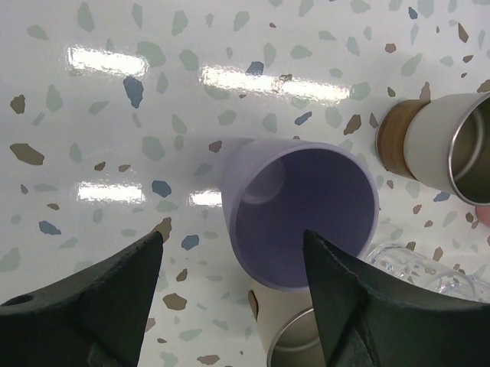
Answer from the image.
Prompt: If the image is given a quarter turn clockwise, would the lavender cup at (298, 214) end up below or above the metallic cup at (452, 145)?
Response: Above.

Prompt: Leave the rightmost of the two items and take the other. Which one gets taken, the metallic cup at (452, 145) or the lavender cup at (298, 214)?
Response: The lavender cup.

